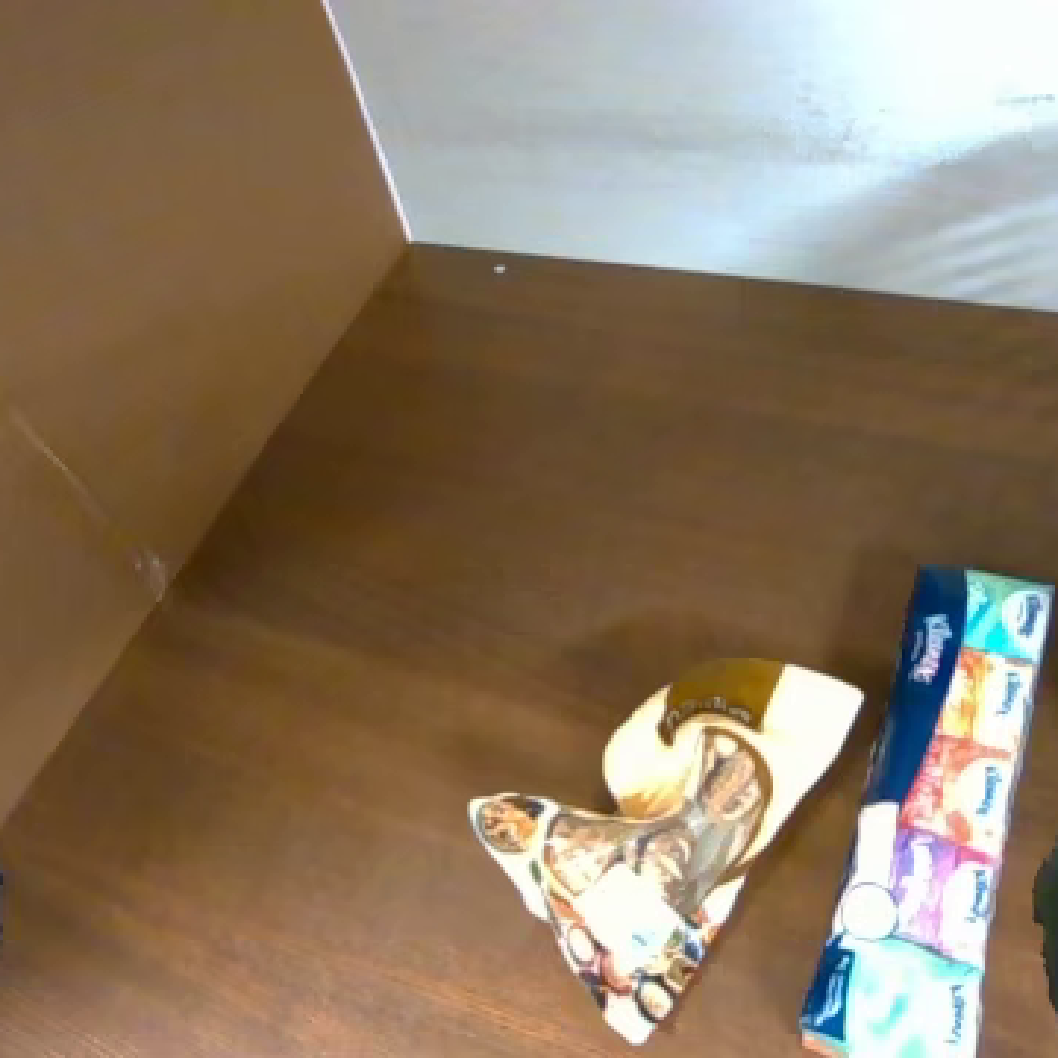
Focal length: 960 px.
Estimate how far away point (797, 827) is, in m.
0.53
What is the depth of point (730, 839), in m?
0.51
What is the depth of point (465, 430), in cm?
76.2
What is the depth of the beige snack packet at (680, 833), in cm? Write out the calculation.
True size ~ 19.9 cm
Endpoints: (550, 926), (857, 708)
Size in pixels = sqrt((857 - 550)**2 + (926 - 708)**2) = 377 px
Distance = focal length * true size / size in pixels = 960 * 19.9 / 377 = 50.7 cm
